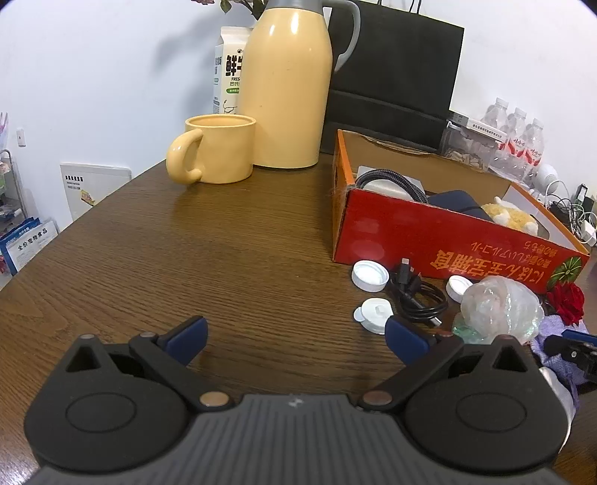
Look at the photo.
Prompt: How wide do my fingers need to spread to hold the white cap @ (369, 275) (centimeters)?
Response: 2.9 cm or so.

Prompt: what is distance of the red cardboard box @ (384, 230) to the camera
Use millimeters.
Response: Depth: 208 mm.

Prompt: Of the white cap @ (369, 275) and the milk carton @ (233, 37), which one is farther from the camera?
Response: The farther one is the milk carton.

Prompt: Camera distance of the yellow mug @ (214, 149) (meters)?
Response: I'd say 0.308 m.

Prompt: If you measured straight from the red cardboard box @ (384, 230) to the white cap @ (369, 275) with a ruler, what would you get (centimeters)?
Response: Best guess: 3.7 cm.

